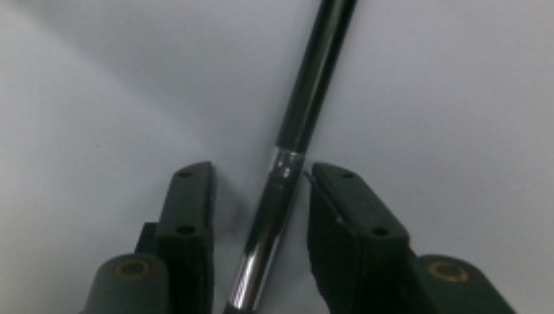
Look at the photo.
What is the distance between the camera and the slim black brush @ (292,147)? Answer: 10.3 cm
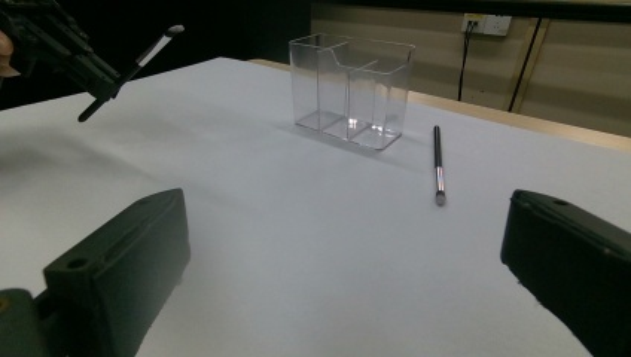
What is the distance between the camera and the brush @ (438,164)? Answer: 32.0 cm
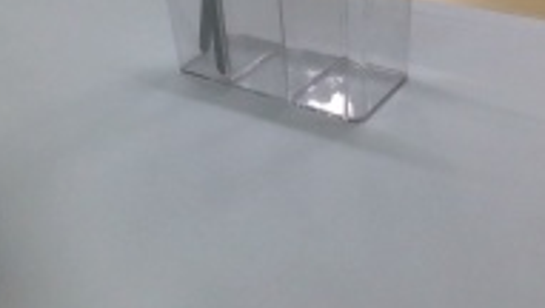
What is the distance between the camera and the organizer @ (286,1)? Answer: 29.4 cm
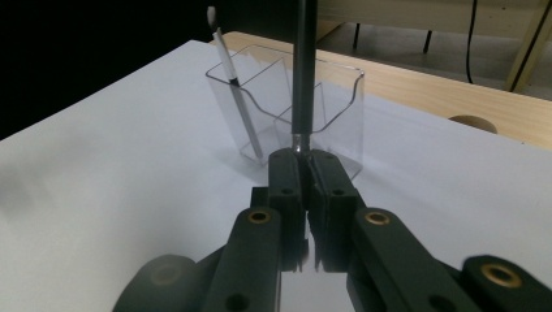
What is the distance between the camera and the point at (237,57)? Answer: 26.9 cm
